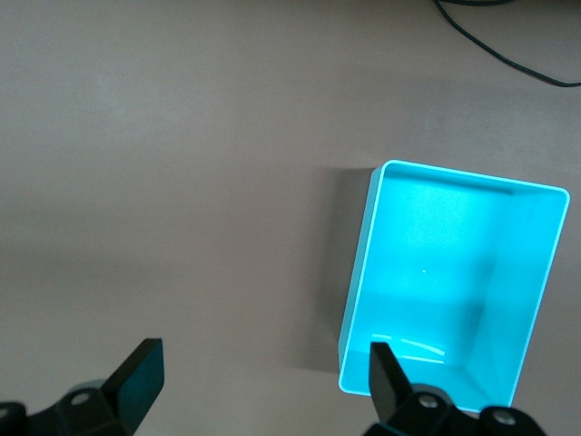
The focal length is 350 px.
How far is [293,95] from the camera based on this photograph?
1.702 feet

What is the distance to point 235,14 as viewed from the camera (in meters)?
0.50

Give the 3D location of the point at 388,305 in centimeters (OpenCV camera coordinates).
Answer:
(15.5, 13.9, 56.5)

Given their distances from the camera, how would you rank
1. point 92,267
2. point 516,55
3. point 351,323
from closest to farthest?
point 351,323 → point 516,55 → point 92,267

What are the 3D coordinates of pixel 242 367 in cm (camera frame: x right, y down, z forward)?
(-8.3, 24.7, 58.5)

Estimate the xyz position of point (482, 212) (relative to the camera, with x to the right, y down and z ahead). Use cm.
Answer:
(29.3, -1.1, 54.0)

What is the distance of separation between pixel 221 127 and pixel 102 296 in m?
0.34

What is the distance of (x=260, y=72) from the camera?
20.25 inches

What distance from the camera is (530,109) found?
20.41 inches

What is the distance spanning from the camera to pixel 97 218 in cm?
55.0

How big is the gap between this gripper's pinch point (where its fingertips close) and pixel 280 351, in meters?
0.45

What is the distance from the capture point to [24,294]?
0.57 meters

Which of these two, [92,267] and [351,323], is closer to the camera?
[351,323]

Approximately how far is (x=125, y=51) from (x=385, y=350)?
21.89 inches

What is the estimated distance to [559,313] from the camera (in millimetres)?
564

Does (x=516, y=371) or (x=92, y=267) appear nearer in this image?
(x=516, y=371)

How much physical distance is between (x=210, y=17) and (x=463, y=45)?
0.37 meters

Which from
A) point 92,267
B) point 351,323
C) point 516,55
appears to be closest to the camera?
point 351,323

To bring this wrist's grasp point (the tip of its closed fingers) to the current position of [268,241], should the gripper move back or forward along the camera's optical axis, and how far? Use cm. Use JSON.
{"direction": "forward", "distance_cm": 38.8}

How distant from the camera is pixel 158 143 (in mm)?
531

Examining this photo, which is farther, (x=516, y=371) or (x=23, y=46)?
(x=23, y=46)

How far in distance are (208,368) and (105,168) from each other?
1.189ft

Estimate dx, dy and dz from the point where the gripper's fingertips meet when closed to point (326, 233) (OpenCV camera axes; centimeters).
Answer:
(6.3, -3.7, 38.5)

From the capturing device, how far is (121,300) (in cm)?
57.0

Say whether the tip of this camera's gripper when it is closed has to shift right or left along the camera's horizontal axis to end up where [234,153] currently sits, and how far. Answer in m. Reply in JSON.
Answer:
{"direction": "left", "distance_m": 0.077}

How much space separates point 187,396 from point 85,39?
1.920 feet

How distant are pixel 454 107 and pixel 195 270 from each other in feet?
1.54
